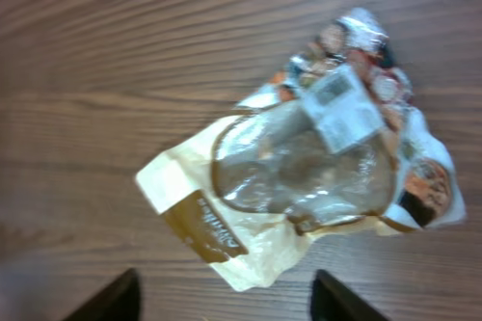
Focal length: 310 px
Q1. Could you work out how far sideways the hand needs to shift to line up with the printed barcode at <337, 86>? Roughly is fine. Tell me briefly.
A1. 0.08 m to the right, more or less.

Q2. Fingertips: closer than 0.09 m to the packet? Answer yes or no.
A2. No.

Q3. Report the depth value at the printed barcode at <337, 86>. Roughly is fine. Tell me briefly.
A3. It's 0.21 m away.

